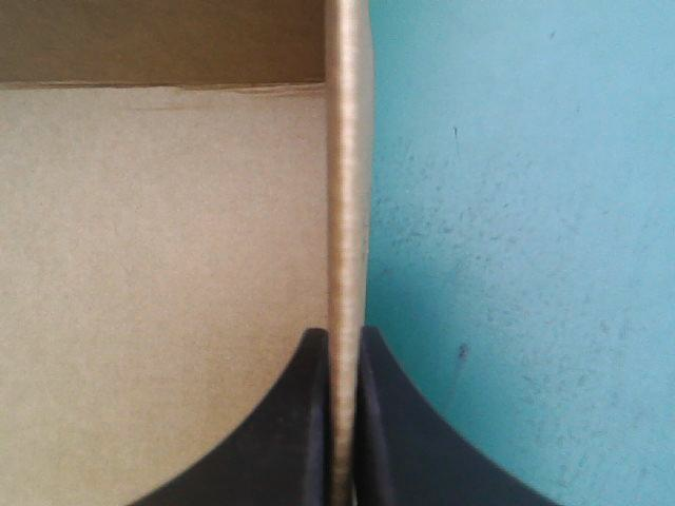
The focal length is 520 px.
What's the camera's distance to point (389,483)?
64 mm.

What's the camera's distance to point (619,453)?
291 mm.

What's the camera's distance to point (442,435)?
78 mm.

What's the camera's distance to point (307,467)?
68 mm.

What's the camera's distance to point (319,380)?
93 mm.

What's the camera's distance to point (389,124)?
366 mm.

